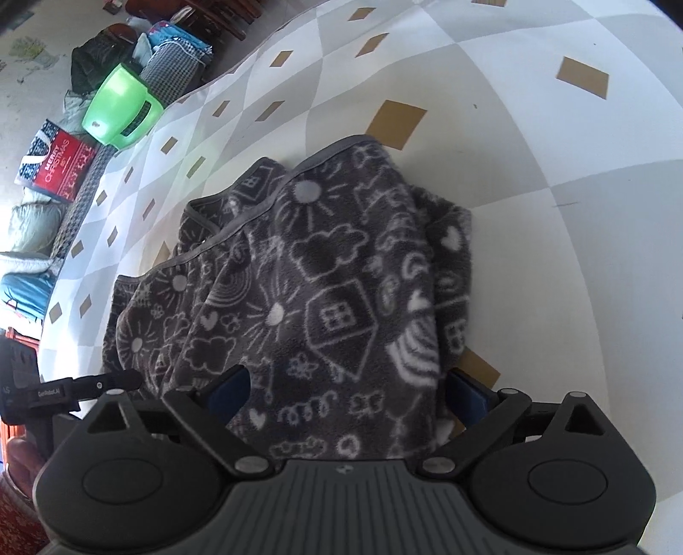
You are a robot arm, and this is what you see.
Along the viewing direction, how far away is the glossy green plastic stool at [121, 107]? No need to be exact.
Estimated at 665 millimetres.
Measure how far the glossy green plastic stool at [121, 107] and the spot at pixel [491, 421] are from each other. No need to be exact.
About 1114 millimetres, straight-line.
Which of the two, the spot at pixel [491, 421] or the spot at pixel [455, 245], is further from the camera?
The spot at pixel [455, 245] is deeper.
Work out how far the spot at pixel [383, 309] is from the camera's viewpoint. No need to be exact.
148 millimetres.
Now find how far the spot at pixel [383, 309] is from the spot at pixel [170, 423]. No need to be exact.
Roughly 103 millimetres in a straight line.
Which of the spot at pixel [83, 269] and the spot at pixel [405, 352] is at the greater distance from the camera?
The spot at pixel [83, 269] is further.
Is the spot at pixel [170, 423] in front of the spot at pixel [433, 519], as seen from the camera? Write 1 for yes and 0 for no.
0
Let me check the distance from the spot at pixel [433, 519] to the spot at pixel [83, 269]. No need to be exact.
My estimate is 860 millimetres.
